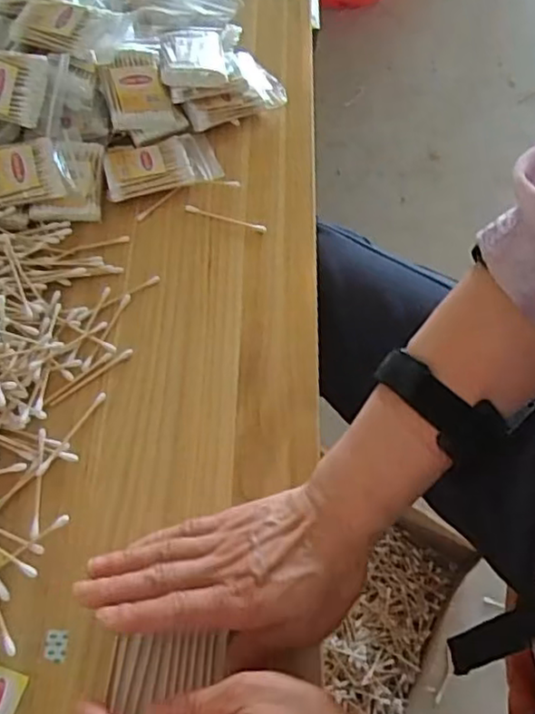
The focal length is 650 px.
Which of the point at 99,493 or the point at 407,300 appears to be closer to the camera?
the point at 99,493

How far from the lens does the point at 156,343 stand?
19.27 inches

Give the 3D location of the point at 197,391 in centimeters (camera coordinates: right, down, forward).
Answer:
(-5.2, 2.5, 47.4)

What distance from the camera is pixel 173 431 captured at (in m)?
0.460

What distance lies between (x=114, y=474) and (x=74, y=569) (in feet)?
0.210

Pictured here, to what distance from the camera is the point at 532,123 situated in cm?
127.5

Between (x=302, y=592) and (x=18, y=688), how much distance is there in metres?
0.177

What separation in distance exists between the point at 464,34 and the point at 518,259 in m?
1.258

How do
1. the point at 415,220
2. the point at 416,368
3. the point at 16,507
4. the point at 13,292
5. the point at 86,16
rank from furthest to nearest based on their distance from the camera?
the point at 415,220, the point at 86,16, the point at 13,292, the point at 16,507, the point at 416,368

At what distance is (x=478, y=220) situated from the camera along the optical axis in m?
1.158

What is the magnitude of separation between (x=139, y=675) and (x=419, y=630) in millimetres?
570

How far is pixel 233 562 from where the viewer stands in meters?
0.376

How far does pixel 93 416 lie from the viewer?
45.8 cm

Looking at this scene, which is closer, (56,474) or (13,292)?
(56,474)

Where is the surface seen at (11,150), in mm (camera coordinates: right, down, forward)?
(-207, -167, 511)

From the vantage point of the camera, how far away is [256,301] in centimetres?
51.5

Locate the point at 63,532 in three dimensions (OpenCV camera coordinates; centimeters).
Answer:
(-13.1, 11.2, 41.9)

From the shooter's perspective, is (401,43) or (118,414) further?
(401,43)

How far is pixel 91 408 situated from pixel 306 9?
20.38 inches

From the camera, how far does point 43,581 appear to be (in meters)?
0.406

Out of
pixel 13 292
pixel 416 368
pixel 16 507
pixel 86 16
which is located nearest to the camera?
pixel 416 368

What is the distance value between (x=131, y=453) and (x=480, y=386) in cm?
23.5

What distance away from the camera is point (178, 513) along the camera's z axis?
0.437 m
